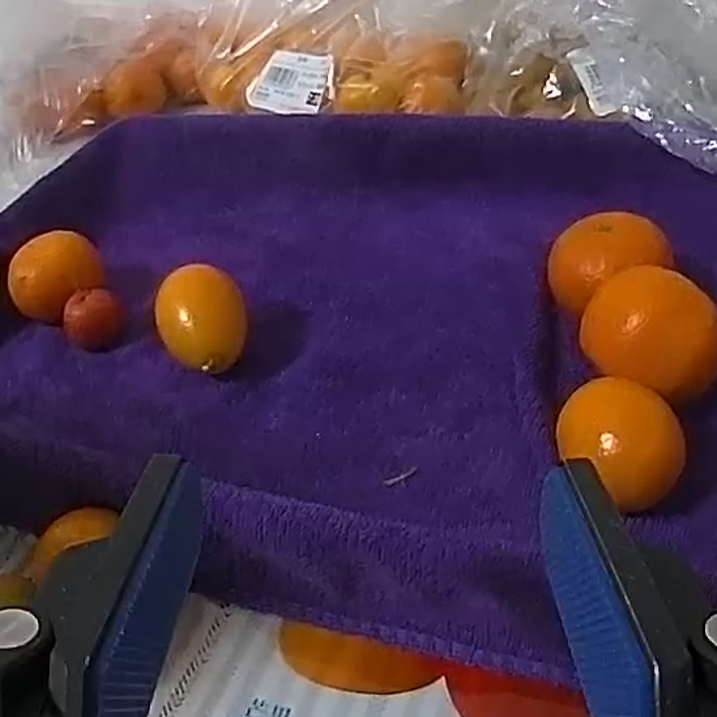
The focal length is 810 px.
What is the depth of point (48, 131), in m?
0.454
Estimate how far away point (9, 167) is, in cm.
44.3
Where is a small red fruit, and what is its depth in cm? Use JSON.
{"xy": [93, 316], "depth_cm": 28.7}
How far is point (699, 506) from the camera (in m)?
0.191
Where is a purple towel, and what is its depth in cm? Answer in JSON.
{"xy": [383, 427], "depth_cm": 23.8}
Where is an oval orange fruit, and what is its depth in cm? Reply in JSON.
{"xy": [200, 316], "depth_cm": 26.2}
